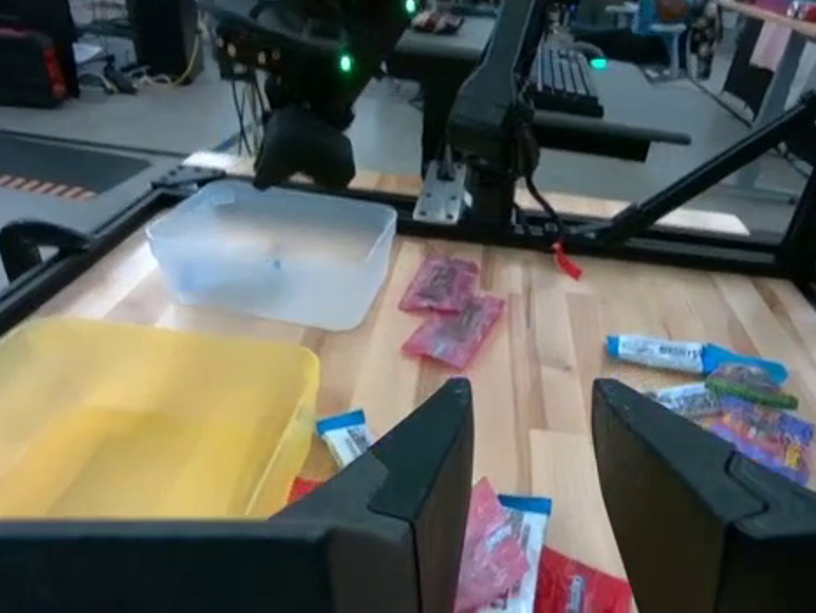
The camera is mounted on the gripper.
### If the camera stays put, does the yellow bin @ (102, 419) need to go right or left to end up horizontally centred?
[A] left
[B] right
B

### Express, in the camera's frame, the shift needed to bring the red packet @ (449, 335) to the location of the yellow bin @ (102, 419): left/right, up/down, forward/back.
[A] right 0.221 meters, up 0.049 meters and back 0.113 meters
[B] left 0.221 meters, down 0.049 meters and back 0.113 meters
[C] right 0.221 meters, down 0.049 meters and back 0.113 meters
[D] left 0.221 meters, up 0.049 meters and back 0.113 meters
B

